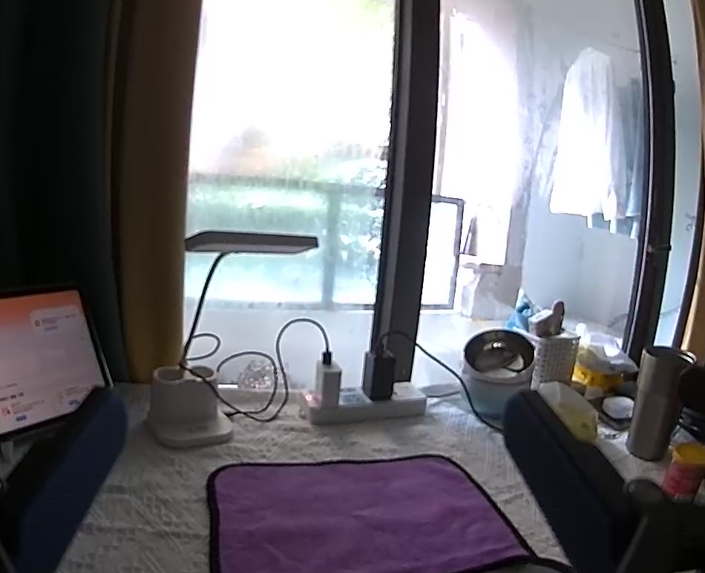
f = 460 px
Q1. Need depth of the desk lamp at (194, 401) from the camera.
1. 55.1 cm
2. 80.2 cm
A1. 1.

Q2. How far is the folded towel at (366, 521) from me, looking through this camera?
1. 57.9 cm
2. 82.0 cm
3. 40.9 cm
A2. 3.

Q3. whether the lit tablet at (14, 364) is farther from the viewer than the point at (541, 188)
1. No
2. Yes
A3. 1.

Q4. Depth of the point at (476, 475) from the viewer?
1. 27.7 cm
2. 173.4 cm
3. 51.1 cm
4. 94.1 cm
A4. 3.

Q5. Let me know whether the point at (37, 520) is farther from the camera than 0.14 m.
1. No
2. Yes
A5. 1.

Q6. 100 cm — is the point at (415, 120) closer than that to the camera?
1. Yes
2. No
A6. 1.

